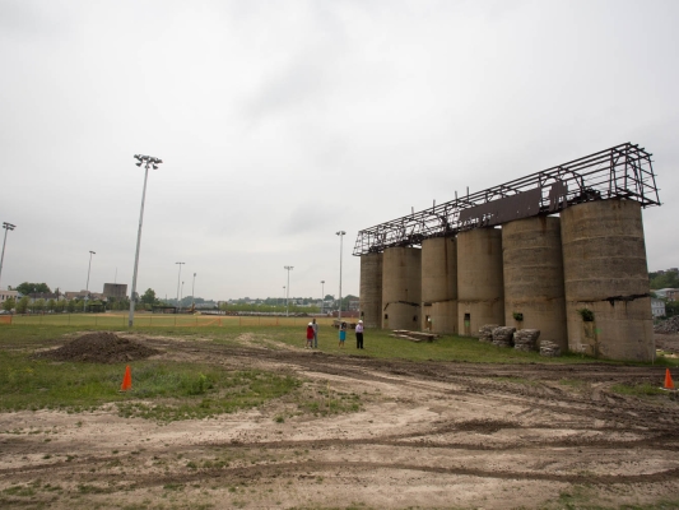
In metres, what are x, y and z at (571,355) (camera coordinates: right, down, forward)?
(14.61, 6.32, 23.70)

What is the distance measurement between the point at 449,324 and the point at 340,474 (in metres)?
32.1

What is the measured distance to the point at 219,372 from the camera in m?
14.6

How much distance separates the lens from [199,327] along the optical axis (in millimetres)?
43585

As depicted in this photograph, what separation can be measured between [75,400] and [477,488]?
10.2m

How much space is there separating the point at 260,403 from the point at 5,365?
12198 mm

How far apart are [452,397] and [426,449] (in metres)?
4.89

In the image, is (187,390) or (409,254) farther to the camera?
(409,254)

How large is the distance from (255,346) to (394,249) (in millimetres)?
24836

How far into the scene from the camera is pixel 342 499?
5.32m

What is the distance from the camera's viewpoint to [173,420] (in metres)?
8.77

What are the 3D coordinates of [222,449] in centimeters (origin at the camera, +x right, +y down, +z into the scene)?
(-219, 364, 705)

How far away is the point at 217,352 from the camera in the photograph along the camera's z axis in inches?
841

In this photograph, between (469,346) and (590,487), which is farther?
(469,346)

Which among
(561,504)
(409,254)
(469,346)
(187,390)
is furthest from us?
(409,254)

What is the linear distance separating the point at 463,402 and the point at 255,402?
6055mm

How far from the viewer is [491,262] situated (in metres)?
32.7

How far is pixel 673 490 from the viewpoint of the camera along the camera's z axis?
19.6ft

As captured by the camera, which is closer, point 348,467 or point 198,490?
point 198,490

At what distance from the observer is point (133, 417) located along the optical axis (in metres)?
8.90

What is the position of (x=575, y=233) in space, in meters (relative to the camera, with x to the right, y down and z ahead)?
(15.07, -1.32, 24.07)

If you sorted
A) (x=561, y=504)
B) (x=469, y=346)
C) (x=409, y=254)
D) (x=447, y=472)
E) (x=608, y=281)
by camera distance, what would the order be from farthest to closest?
(x=409, y=254), (x=469, y=346), (x=608, y=281), (x=447, y=472), (x=561, y=504)

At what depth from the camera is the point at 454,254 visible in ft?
126
